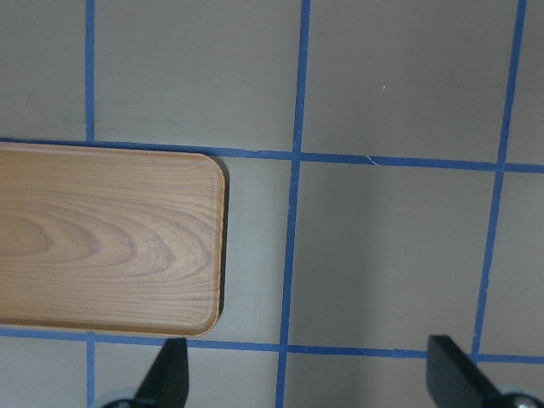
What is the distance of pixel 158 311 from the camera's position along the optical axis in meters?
0.493

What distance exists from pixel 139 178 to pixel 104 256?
4.23 inches

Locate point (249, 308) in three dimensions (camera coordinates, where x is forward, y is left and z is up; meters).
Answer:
(0.495, 0.031, -0.129)

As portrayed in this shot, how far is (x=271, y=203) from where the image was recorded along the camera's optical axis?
0.479 m

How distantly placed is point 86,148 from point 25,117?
0.260ft

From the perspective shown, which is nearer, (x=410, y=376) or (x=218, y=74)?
(x=218, y=74)

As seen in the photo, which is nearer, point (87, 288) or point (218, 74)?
point (218, 74)

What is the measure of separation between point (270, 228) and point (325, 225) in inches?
2.62

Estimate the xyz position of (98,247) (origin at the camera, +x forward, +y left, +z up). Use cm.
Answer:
(48.4, 21.6, -5.2)

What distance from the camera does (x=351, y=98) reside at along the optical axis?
0.463 metres

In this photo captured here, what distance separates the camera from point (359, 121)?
0.466 m

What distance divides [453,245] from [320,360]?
0.221 metres

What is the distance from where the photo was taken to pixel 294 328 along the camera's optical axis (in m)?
0.498

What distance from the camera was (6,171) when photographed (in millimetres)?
473

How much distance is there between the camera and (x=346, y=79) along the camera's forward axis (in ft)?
1.510

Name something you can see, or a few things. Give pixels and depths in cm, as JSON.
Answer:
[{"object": "tray", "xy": [102, 238], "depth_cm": 48.3}]

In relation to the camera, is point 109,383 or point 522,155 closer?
point 522,155

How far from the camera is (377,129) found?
46.7 cm
